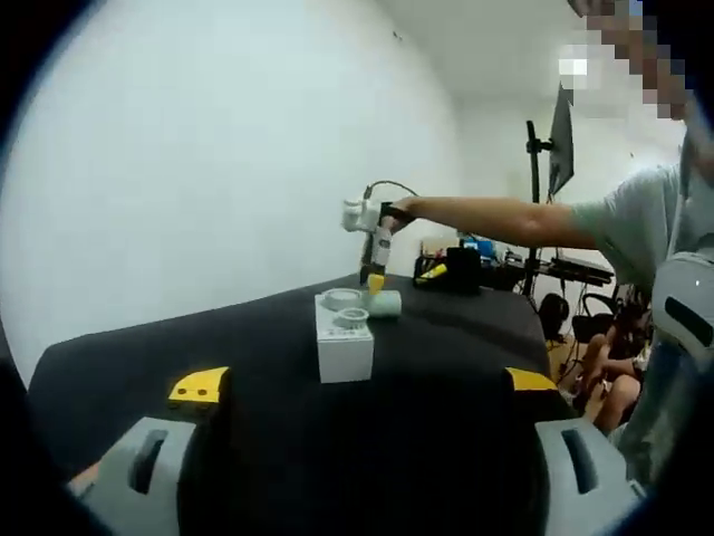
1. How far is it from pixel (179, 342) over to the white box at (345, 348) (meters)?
About 0.317 m
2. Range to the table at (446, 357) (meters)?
About 0.336 m
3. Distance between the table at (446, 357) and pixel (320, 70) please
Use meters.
About 0.963 m
